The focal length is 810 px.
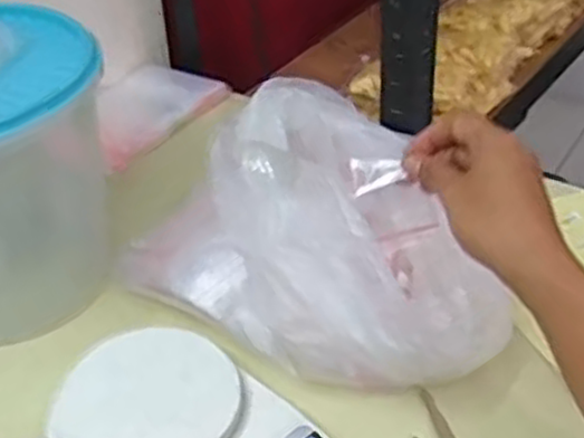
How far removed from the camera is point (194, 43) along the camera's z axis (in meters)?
0.911

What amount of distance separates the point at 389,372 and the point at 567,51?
5.968 ft

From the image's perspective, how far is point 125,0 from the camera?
0.850 metres

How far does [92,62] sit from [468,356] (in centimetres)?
32.0

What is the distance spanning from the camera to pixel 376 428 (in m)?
0.529

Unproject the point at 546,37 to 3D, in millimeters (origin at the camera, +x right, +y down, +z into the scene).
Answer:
(340, -244, 1119)

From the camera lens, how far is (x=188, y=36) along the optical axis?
2.965 feet

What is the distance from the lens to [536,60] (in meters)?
1.040

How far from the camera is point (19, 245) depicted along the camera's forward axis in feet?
2.043

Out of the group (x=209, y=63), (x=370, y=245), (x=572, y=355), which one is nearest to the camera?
(x=572, y=355)

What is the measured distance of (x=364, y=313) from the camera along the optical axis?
1.707 feet

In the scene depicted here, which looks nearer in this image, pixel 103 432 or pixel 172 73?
pixel 103 432

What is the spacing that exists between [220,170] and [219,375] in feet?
0.537

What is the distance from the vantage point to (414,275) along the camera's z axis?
0.606 meters

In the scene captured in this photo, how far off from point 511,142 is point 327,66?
0.678m

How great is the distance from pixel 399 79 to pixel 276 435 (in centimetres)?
39.7

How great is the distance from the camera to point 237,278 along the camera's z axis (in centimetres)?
57.6

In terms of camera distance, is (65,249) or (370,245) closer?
(370,245)

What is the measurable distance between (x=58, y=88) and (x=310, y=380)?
10.13 inches

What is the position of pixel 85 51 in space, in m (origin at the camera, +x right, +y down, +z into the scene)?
(-0.146, -0.118, 0.563)

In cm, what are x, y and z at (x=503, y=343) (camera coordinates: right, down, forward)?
(13.8, 8.2, 55.2)

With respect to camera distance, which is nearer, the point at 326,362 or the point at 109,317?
the point at 326,362

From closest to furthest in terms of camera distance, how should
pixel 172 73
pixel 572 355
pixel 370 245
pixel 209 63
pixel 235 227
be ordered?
1. pixel 572 355
2. pixel 370 245
3. pixel 235 227
4. pixel 172 73
5. pixel 209 63
